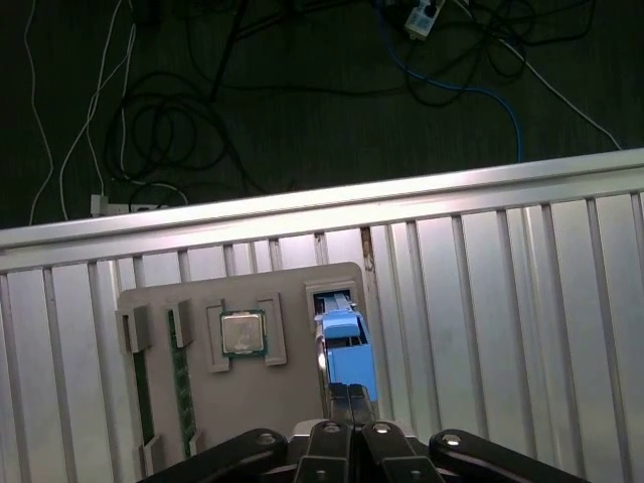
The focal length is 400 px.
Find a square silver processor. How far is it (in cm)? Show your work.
Pixel: (243, 327)
Edge pixels: (242, 312), (244, 355)
Span in pixels = √((244 − 242)² + (355 − 312)²) = 43 px
Real span ≈ 3.6 cm
Depth = focal length × real span / span in pixels = 400 × 3.6 / 43 = 33.5 cm
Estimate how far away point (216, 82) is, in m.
1.176
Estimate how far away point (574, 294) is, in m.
0.345
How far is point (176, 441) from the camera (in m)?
0.332
